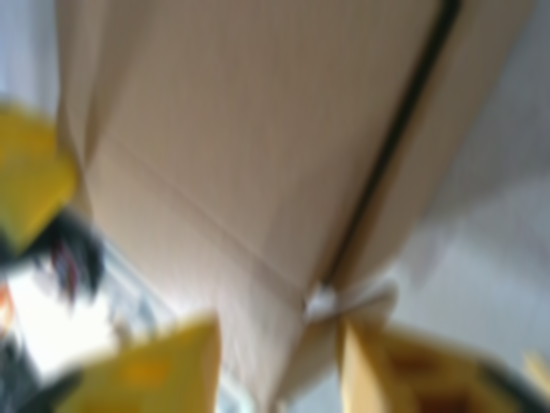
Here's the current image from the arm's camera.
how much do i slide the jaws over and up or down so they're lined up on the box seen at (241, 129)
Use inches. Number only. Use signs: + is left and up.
[0.4, 2.1]
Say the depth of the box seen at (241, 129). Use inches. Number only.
3.3
